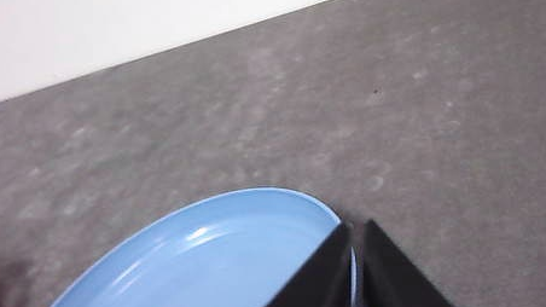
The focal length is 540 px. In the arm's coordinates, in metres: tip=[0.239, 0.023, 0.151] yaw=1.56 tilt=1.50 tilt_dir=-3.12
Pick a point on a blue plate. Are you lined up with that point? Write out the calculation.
Blue plate: pixel (189, 306)
Spot straight below the gripper: below the picture
Gap right in the picture ≈ -0.152 m
Gap up in the picture ≈ 0.140 m
Picture right, in the arm's axes = (cos(yaw), sin(yaw)) = (cos(1.56), sin(1.56)) = (0.011, 1.000)
Picture up, in the arm's axes = (-sin(yaw), cos(yaw)) = (-1.000, 0.011)
Move = gap right × picture right + gap up × picture up = -0.152 × (0.011, 1.000) + 0.140 × (-1.000, 0.011) = (-0.142, -0.150) m
Goal = tip + move = (0.239, 0.023) + (-0.142, -0.150) = (0.097, -0.127) m
Distance to move = √((-0.142)² + (-0.150)²) = 0.207 m
Lined up (within 0.02 m)? 0.207 ≥ 0.02, so no
